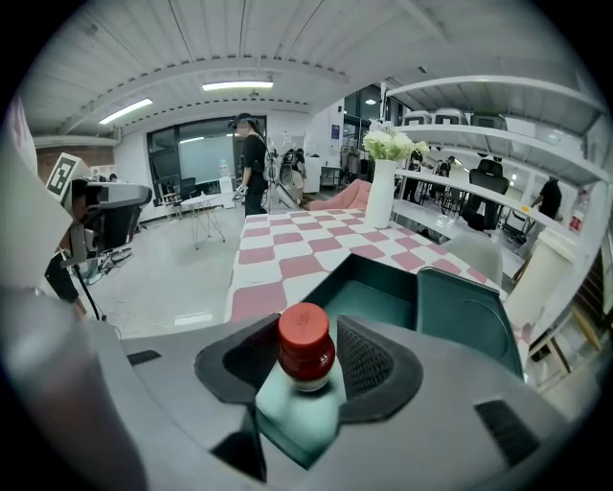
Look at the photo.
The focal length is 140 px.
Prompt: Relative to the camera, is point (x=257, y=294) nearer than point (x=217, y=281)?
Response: yes

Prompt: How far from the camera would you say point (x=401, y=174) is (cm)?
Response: 118.5

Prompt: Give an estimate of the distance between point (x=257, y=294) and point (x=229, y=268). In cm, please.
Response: 156.4

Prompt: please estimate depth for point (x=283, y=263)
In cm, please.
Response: 31.0

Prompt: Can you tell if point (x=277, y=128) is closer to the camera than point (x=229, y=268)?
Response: no

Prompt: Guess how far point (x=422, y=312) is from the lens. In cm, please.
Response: 12.1

